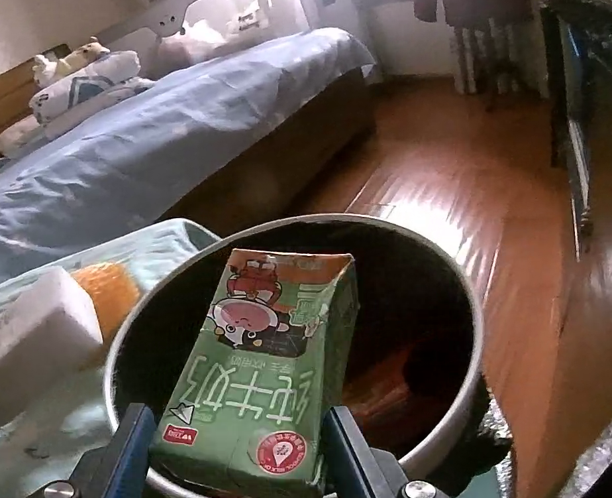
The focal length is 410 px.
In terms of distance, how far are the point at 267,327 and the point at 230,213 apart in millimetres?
1002

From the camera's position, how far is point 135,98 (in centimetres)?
161.0

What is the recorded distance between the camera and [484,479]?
0.319 meters

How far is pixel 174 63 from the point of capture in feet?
7.052

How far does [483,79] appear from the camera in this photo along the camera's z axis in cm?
201.2

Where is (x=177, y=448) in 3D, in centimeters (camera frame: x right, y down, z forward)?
(-3.4, 5.4, 9.7)

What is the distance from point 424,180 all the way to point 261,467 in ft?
4.620

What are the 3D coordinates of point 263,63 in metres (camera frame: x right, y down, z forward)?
(-0.114, -0.598, 1.219)

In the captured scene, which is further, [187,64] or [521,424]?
[187,64]

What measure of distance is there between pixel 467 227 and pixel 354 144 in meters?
0.821

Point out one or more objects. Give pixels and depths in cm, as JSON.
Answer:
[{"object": "green milk carton", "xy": [260, 376], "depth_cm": 11.6}]

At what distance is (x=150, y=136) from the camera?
2.810 feet

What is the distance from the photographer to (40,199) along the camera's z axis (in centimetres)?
66.3

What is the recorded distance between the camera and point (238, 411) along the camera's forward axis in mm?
107

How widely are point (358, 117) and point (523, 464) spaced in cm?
148.6

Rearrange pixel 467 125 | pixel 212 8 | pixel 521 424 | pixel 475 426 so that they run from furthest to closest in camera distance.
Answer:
pixel 212 8
pixel 467 125
pixel 521 424
pixel 475 426

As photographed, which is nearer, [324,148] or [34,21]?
[324,148]

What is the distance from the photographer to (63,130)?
1639 millimetres
